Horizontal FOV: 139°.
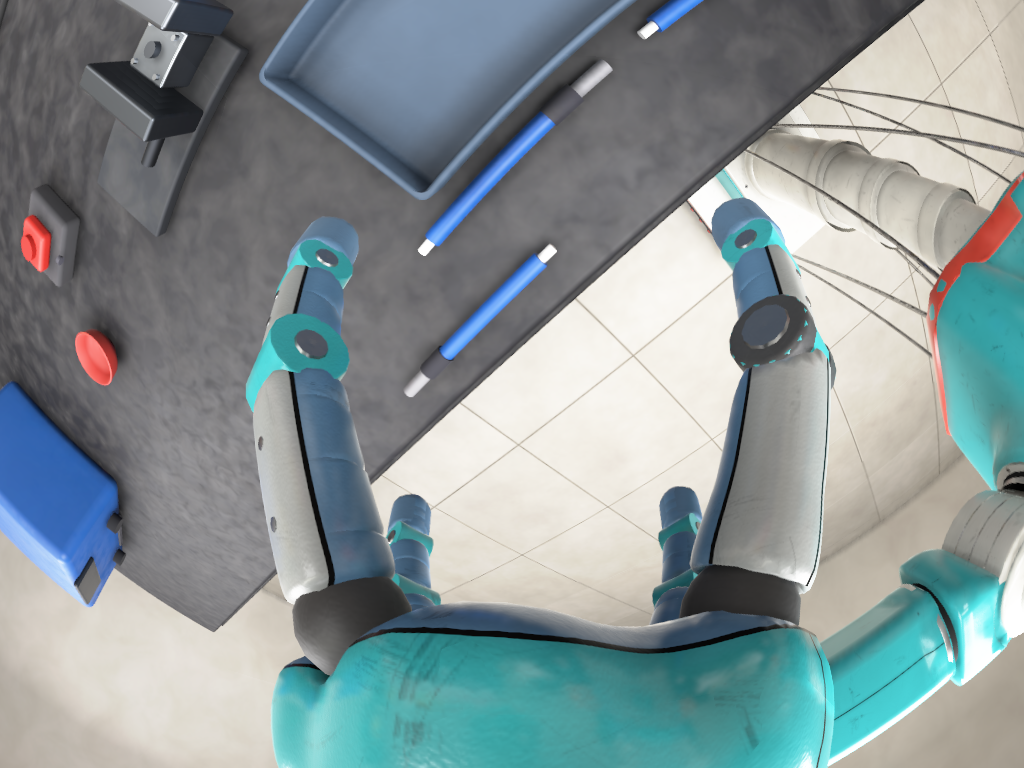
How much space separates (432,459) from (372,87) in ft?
4.928

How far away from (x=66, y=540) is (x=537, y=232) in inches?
38.47

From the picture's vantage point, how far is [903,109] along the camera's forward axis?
74.7 centimetres

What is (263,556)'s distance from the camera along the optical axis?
0.689m

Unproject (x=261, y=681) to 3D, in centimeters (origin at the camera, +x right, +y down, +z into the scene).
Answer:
(-177.4, 210.7, 208.9)

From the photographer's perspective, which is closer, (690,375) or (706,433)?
(690,375)

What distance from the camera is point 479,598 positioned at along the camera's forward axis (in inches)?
92.22

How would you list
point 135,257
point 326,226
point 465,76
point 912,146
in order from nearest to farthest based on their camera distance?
point 326,226, point 465,76, point 135,257, point 912,146

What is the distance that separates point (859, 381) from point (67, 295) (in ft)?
7.762

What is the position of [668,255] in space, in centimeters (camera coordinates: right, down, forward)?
(46.3, -38.0, 115.0)

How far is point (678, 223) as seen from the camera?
1.092m

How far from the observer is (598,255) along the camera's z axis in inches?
13.89

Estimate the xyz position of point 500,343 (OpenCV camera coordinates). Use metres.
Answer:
(-0.011, -0.039, 0.407)

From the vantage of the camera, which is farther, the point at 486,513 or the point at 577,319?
the point at 486,513

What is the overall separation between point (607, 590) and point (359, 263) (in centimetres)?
242.4

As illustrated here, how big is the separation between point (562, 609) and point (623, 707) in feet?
9.143

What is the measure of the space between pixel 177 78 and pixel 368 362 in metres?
0.350

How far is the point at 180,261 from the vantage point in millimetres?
354

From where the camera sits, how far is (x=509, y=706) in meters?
0.025

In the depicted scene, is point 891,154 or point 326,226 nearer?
point 326,226

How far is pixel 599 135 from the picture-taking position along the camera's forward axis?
293mm

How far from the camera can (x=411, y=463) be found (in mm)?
1671

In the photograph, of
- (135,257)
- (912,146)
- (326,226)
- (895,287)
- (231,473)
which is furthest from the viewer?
(895,287)
